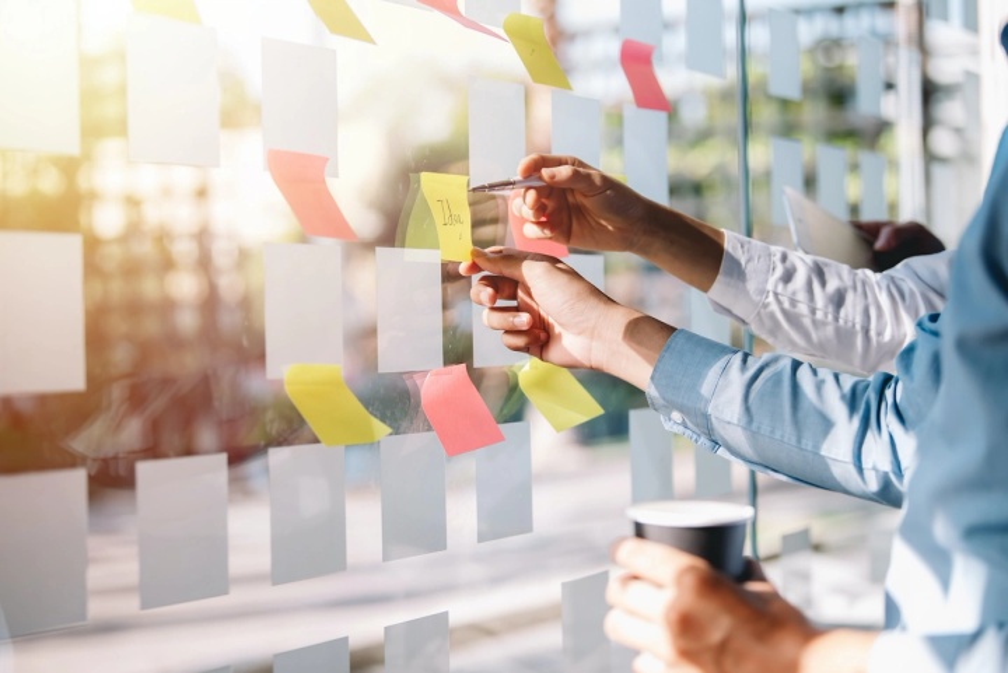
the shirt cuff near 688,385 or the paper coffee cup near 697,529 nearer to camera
the paper coffee cup
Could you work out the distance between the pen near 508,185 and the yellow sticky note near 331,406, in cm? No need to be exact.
24 cm
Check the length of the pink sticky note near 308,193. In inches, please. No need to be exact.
4 in
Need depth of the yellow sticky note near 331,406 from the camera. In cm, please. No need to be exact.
119 cm
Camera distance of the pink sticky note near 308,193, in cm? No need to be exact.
117 cm
